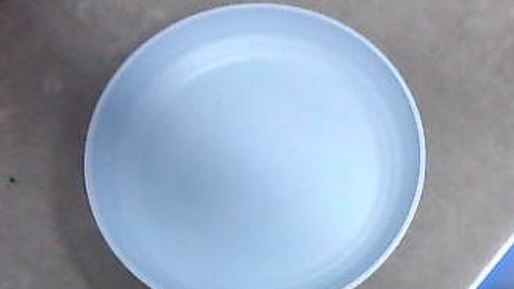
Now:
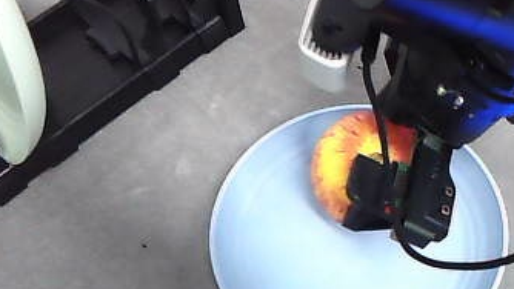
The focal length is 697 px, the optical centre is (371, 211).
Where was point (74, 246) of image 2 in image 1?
out of view
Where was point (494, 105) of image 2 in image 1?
moved
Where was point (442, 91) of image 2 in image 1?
moved
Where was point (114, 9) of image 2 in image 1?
out of view
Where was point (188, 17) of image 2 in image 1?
out of view
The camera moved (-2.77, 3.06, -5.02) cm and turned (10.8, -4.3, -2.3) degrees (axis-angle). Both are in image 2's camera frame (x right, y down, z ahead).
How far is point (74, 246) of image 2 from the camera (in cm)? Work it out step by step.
In image 1: out of view, so can't triangulate
Depth ≈ 48.9 cm
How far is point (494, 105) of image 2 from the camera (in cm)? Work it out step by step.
In image 1: it moved, so can't triangulate
Depth ≈ 34.5 cm
